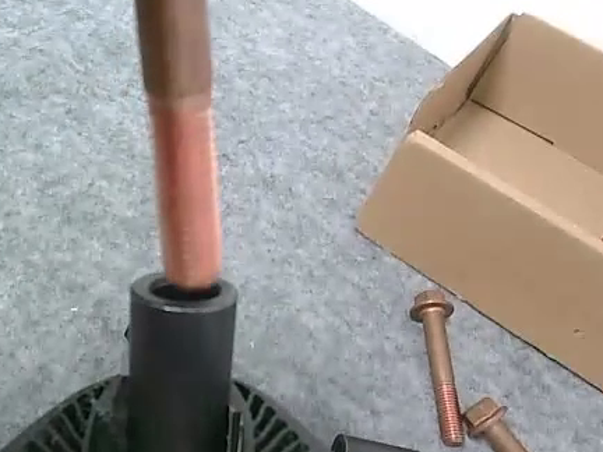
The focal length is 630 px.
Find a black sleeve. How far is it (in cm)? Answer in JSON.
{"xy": [179, 374], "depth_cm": 11.5}
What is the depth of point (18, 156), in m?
0.322
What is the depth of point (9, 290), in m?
0.275
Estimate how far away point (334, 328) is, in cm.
30.2
